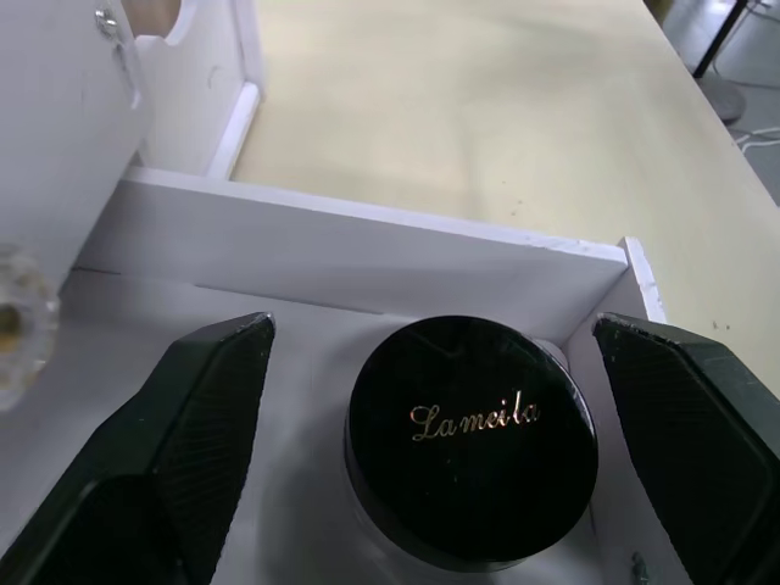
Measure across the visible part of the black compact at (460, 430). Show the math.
True size ≈ 4.4 cm
Endpoints: (408, 325), (524, 557)
Size in pixels = √((524 - 408)² + (557 - 325)²) = 259 px
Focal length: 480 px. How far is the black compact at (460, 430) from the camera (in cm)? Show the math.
Depth = focal length × true size / size in pixels = 480 × 4.4 / 259 = 8.2 cm
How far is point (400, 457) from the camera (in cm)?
7.5
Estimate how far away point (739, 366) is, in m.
0.067
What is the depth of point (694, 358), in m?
0.068
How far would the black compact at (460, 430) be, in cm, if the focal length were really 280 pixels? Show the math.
Depth = focal length × true size / size in pixels = 280 × 4.4 / 259 = 4.8 cm
